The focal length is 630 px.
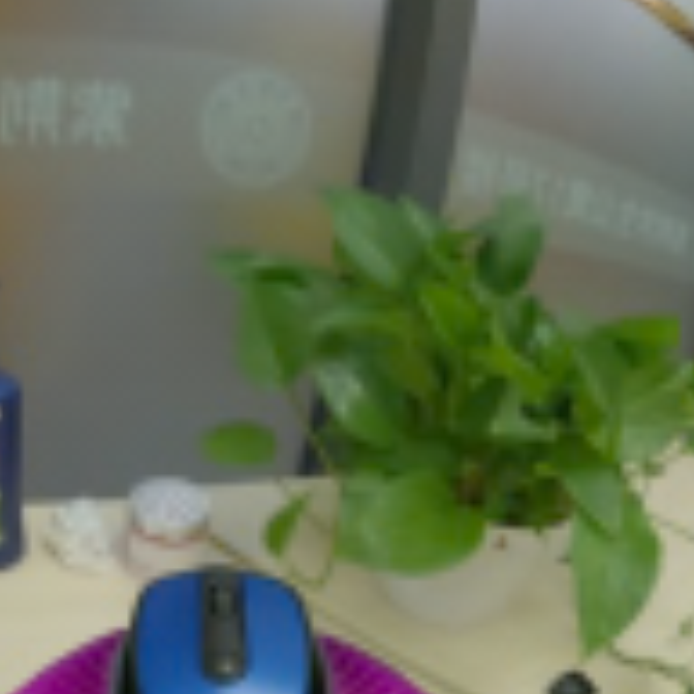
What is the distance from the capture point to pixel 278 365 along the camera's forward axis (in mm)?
473

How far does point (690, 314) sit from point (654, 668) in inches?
34.40

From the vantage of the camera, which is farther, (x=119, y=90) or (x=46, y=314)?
(x=46, y=314)

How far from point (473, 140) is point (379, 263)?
1.344 feet

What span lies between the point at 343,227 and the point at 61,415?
15.61 inches

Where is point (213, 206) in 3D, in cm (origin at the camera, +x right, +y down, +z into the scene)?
(-13.3, -14.7, 63.2)

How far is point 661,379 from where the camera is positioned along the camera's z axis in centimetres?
46.0

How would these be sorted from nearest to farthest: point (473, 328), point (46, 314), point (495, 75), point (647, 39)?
point (473, 328)
point (46, 314)
point (495, 75)
point (647, 39)

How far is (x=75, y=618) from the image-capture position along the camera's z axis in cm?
43.1

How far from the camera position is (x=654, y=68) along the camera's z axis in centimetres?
87.8

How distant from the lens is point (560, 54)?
0.78 metres

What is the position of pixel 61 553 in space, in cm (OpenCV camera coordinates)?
(-23.8, 17.5, 47.8)

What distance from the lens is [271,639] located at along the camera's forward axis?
0.383 ft

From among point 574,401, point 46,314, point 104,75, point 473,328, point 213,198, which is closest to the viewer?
point 473,328

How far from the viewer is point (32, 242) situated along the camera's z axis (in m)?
0.55

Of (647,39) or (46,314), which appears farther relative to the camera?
(647,39)

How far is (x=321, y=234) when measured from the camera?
70.5 centimetres

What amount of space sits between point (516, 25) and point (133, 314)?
60.3 cm

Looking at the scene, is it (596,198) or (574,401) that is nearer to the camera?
(574,401)

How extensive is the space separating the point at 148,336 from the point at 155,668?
0.58 metres

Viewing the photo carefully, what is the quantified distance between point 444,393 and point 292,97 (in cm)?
35.5

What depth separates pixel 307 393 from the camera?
2.601 feet

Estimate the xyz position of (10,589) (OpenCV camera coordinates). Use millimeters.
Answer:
(-267, 196, 434)
